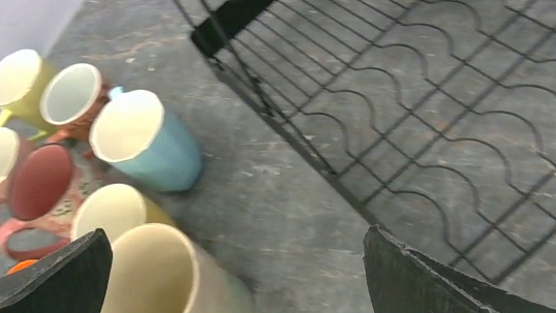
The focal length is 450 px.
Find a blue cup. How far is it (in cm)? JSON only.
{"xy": [144, 142], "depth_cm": 42.8}
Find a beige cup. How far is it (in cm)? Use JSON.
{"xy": [180, 285], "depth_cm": 40.9}
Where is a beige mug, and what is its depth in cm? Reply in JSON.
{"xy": [116, 209], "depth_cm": 43.8}
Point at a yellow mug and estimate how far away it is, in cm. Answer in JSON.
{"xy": [19, 79], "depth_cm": 54.7}
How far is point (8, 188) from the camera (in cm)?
47.9
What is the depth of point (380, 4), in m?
0.510
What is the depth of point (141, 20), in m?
0.681
